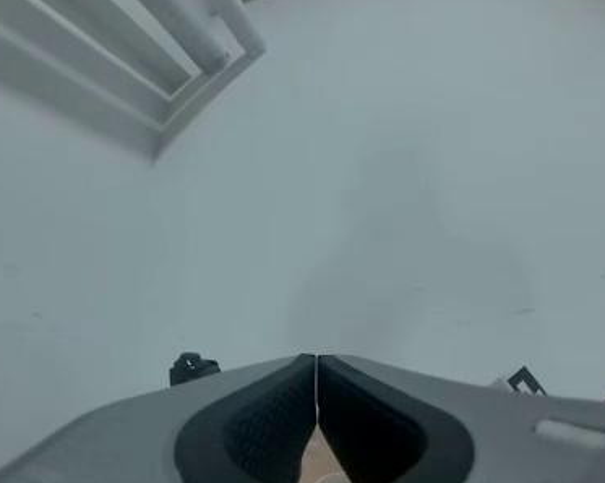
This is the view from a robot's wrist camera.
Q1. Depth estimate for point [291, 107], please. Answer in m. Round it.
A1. 0.78

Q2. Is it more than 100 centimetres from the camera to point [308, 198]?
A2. No.

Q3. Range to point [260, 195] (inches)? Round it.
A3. 30

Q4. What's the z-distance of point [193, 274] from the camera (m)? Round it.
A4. 0.80

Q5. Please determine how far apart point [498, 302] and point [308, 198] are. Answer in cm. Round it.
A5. 58

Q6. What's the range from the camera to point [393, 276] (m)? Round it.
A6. 0.59

